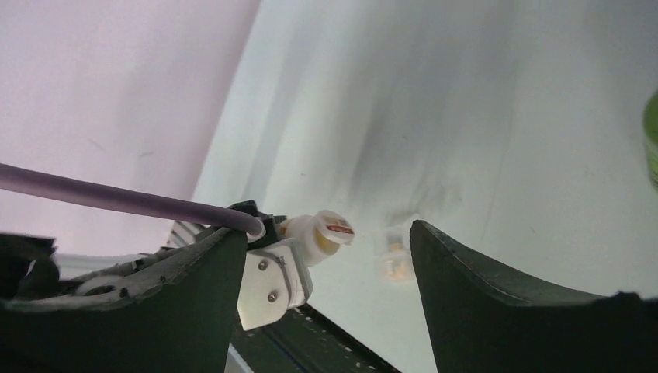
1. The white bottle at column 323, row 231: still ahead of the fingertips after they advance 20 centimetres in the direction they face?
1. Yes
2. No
2
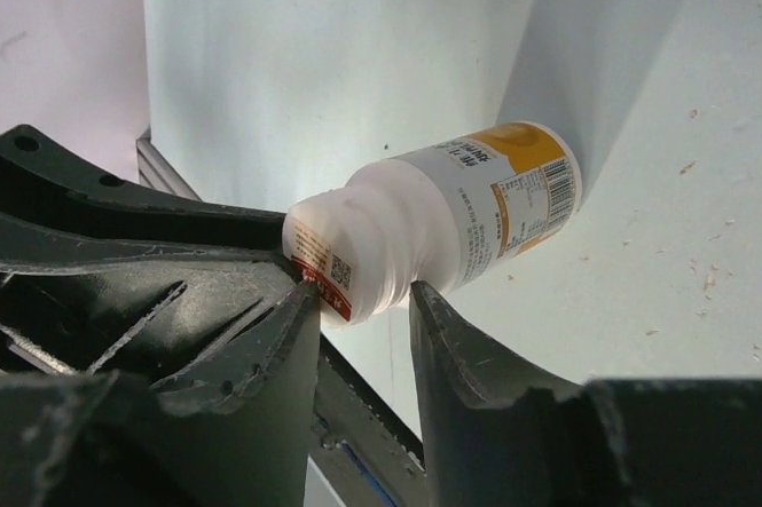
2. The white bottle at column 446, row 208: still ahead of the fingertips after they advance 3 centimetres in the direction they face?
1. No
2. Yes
1
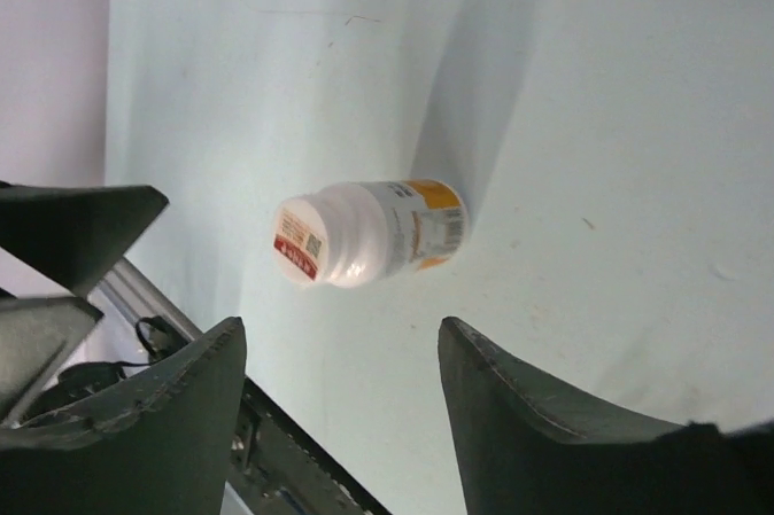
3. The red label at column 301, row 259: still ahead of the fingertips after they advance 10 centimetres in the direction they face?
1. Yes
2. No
2
